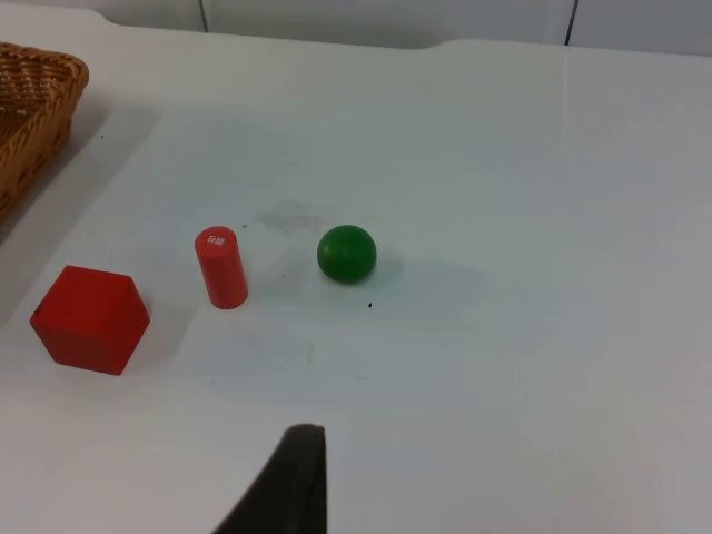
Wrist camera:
Input: Which of the two, the surface at (584,32) or the cube near (90,318), is further from the camera?
Output: The surface at (584,32)
Input: The surface at (565,397) — depth? No need to be exact.
Output: Approx. 44 centimetres
Input: Taking depth into account, what's the distance between the cube near (90,318) and the surface at (457,265)? No need to be exact.
Output: Approx. 26 centimetres
Input: Between the surface at (189,344) and the surface at (565,397), what's the distance? No need to be exact.
Output: Approx. 25 centimetres
Input: Estimate the distance from the camera to the surface at (439,162). No need to be exact.
Output: Approx. 60 centimetres
